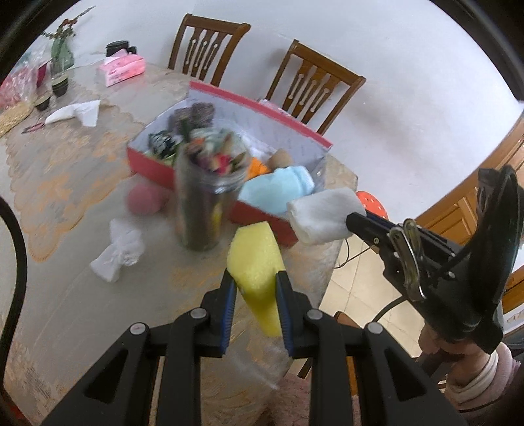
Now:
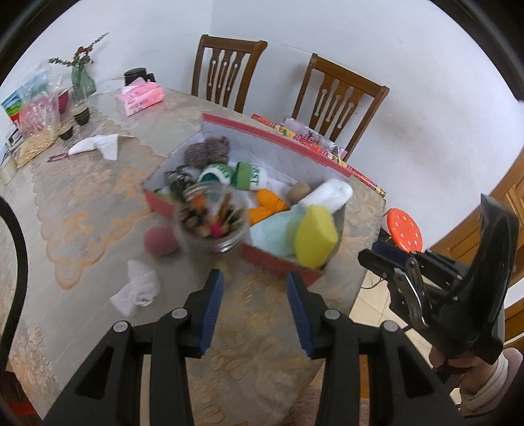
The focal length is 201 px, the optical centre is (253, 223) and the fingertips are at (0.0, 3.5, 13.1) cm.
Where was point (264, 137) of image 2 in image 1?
[250, 106]
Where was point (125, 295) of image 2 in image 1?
[108, 257]
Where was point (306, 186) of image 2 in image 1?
[287, 153]
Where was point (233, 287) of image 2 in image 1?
[219, 247]
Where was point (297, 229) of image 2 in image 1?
[282, 190]
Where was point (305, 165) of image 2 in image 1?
[286, 135]
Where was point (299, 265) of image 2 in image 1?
[286, 221]
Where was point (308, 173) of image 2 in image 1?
[288, 143]
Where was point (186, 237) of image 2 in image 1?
[191, 173]
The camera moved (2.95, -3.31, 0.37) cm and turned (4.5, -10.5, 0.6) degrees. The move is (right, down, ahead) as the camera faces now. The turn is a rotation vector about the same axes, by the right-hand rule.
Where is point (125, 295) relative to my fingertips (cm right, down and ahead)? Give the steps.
Same point in image 1: (108, 257)
Lens distortion: significant, but it mostly cancels in the depth
Without the rotation = (108, 257) rotated by (-4.5, 10.5, -0.6) degrees = (157, 270)
Parallax in x = 157 - 125 = 32 px
Pixels from centre = 157 - 253 = -96 px
Depth = (focal length × move right - pixels from centre × move ahead) / parallax = (201 × 2.95 - (-96) × 0.37) / 32 = (592.95 - (-35.52)) / 32 = 628.47 / 32 = 19.6 cm
Right of the camera ≈ -15.5 cm
Down from the camera ≈ 8.6 cm
From the fingertips = (right, down, depth) - fingertips = (-15.5, 8.6, 19.6) - (0.0, 3.5, 13.1) = (-15.5, 5.1, 6.5) cm
Between the fingers? no
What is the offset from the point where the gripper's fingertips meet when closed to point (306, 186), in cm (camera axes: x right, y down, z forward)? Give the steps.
Same point in image 1: (287, 153)
Lens distortion: small
Without the rotation = (287, 153) rotated by (-4.5, 10.5, -0.6) degrees = (325, 167)
Parallax in x = 325 - 306 = 19 px
Pixels from centre = 325 - 253 = 72 px
Depth = (focal length × move right - pixels from centre × move ahead) / parallax = (201 × 2.95 - 72 × 0.37) / 19 = (592.95 - 26.64) / 19 = 566.31 / 19 = 29.8 cm
Right of the camera ≈ 8.1 cm
Down from the camera ≈ -5.8 cm
From the fingertips = (right, down, depth) - fingertips = (8.1, -5.8, 29.8) - (0.0, 3.5, 13.1) = (8.1, -9.3, 16.7) cm
Between the fingers? no
